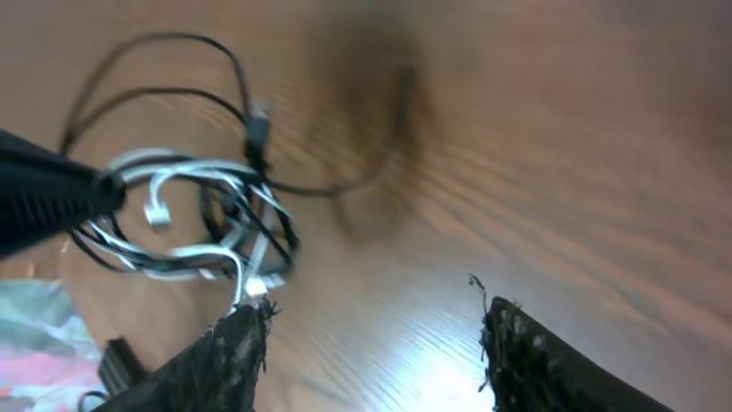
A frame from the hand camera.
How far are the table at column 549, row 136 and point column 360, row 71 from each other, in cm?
20.5 cm
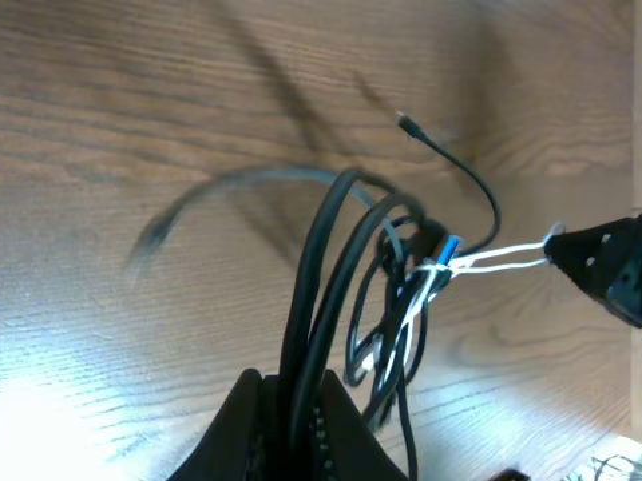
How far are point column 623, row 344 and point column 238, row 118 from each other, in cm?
78.2 cm
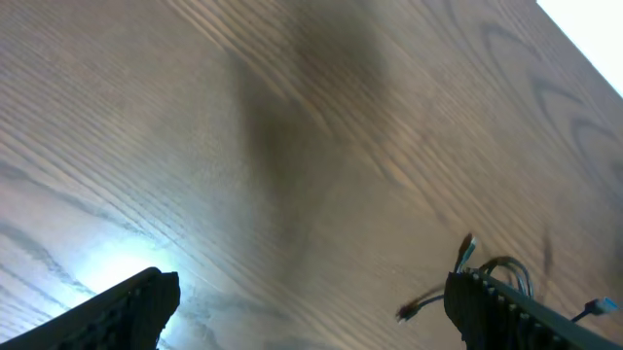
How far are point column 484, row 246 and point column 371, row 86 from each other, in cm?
24.8 cm
